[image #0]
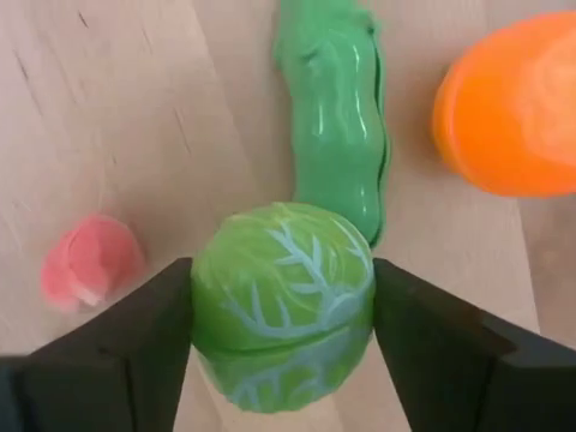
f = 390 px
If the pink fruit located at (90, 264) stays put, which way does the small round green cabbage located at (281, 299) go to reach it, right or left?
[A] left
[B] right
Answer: [A] left
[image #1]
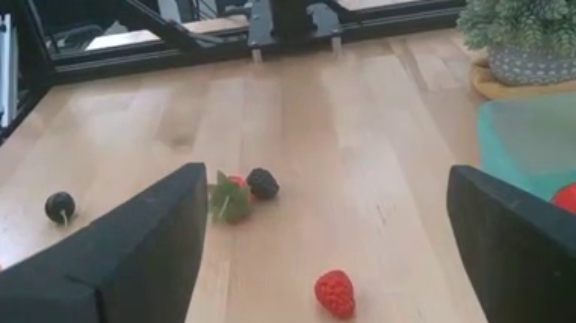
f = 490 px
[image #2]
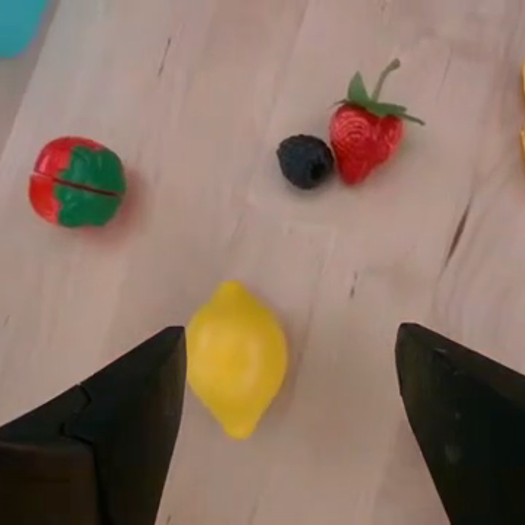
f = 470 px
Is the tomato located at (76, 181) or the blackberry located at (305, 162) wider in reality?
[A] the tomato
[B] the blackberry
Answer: [A] the tomato
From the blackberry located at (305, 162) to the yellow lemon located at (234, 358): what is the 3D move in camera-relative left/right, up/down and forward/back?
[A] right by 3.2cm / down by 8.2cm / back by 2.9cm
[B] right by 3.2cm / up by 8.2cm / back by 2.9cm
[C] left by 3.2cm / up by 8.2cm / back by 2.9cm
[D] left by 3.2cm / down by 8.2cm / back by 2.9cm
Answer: [D] left by 3.2cm / down by 8.2cm / back by 2.9cm
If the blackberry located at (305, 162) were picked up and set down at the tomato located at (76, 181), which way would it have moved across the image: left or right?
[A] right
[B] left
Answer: [B] left
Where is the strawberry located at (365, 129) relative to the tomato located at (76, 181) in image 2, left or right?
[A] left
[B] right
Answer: [B] right
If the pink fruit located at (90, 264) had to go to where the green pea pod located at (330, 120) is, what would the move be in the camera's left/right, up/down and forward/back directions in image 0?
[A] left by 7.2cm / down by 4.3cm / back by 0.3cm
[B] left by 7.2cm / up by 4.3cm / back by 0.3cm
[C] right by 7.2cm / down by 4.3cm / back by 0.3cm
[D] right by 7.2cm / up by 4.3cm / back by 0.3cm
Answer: [D] right by 7.2cm / up by 4.3cm / back by 0.3cm
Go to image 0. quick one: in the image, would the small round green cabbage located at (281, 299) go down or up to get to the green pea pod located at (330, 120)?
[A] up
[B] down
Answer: [A] up
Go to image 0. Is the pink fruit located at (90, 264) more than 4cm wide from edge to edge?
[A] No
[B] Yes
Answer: [A] No
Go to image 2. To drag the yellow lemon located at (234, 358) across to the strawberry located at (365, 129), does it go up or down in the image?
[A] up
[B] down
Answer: [A] up
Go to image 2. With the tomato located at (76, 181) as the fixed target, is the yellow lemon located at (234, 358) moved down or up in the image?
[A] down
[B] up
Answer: [B] up
